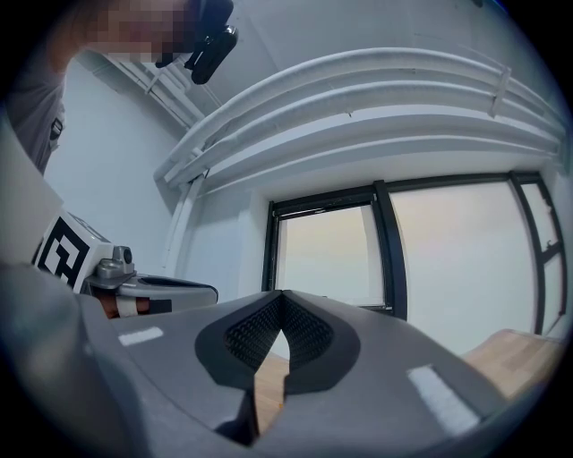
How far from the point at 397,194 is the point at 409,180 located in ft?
0.512

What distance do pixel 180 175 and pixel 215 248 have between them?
0.843m

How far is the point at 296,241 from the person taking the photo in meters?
1.044

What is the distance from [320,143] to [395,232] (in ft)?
2.477

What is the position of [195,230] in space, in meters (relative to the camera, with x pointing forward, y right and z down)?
(1.177, -0.894, 0.026)

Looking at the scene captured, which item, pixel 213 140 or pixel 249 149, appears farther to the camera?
pixel 213 140

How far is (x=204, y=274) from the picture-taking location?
0.918m

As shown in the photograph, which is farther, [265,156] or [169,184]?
[169,184]

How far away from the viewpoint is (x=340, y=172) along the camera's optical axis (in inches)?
31.52

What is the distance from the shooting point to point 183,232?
97.1 cm

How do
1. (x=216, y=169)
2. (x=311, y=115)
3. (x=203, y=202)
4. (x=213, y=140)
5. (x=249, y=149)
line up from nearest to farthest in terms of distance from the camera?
(x=311, y=115) < (x=249, y=149) < (x=216, y=169) < (x=203, y=202) < (x=213, y=140)

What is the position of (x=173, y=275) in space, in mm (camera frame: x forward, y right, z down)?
(849, -896, 373)

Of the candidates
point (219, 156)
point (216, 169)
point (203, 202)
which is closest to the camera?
point (219, 156)

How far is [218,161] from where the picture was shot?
3.021ft

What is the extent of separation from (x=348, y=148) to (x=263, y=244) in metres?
0.917

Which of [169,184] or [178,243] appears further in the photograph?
[169,184]

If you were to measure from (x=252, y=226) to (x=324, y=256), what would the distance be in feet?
1.789

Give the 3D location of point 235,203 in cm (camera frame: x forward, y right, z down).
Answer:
(102.6, -40.6, -19.2)

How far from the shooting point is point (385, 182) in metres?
0.826

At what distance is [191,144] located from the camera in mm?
767

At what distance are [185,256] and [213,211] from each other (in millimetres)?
514

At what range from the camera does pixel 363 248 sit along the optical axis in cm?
82.6

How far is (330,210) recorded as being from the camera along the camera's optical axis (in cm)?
97.2
